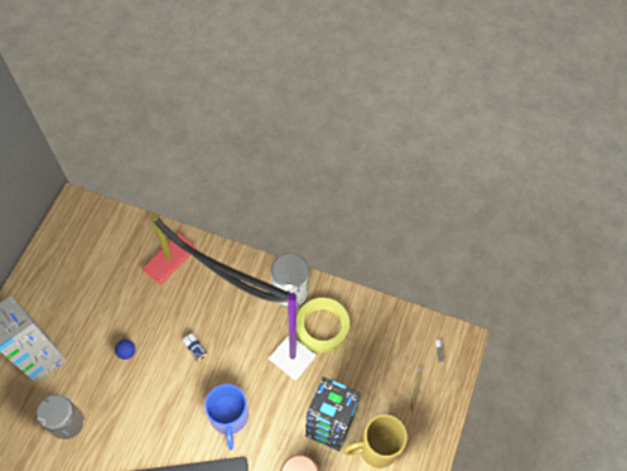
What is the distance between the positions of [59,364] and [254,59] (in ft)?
5.001

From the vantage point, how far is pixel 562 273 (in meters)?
2.328

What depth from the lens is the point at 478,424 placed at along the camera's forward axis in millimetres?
2111

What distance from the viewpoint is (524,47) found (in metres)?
2.733

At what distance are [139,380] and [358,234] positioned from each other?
3.541 ft

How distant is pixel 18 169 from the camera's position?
57.23 inches

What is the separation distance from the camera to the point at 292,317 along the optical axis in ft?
4.094

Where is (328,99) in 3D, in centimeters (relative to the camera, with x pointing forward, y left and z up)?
(260.6, -5.4, 47.3)

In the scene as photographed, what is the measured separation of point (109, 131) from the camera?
2524mm

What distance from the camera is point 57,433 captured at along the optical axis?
4.413 feet

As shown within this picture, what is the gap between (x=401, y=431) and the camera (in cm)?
133.0

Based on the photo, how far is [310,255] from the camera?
2.337 metres

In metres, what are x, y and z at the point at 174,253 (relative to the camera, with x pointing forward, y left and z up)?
(1.555, 0.285, -0.037)

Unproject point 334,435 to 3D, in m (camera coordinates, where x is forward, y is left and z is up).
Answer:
(1.289, -0.037, -0.344)
